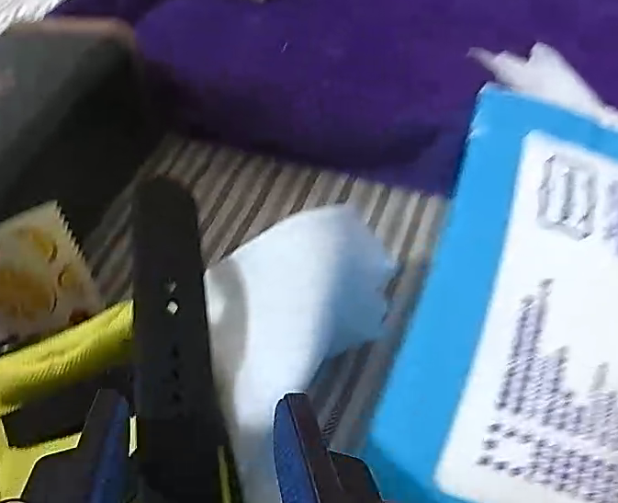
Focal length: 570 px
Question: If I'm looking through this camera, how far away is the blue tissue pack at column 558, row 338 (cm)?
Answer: 12.9 centimeters

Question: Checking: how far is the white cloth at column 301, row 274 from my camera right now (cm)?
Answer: 15.1 centimeters

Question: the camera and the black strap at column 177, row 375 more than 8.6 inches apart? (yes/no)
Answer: no

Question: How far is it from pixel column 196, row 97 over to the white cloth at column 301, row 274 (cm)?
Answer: 11.8 centimeters

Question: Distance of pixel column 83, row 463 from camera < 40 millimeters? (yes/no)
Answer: no

